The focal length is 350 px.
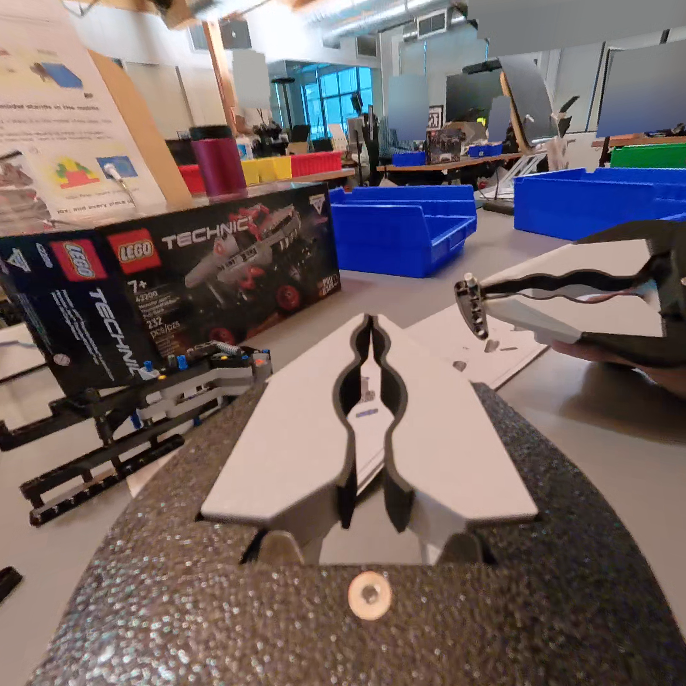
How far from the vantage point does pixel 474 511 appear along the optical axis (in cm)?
6.2

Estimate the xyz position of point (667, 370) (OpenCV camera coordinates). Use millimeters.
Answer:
(208, 18, 206)

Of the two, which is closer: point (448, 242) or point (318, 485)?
point (318, 485)

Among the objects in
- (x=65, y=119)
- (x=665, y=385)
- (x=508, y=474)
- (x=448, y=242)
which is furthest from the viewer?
(x=448, y=242)

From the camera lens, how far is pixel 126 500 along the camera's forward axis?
22.5cm

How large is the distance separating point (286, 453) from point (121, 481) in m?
0.219

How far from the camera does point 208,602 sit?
0.163 ft

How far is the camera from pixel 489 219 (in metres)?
0.841

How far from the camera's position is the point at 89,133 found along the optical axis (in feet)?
1.322

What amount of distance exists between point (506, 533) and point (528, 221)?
0.789 meters

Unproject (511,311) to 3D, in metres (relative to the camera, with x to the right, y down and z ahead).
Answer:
(0.105, -0.019, 0.209)

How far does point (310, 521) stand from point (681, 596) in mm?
180

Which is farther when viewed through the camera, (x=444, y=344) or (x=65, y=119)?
(x=65, y=119)

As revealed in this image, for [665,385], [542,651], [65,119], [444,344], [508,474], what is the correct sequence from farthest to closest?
[65,119] > [444,344] > [665,385] > [508,474] > [542,651]

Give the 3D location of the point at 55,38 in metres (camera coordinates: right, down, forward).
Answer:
(-0.293, -0.314, 0.402)

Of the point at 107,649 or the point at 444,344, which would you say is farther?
the point at 444,344

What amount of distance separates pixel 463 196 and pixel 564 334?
491mm

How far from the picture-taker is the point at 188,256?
332mm

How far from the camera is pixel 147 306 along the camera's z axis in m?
0.314

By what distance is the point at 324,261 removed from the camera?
0.468 m

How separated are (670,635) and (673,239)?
23.5cm

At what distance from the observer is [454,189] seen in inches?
24.16

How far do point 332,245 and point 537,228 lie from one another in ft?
1.537
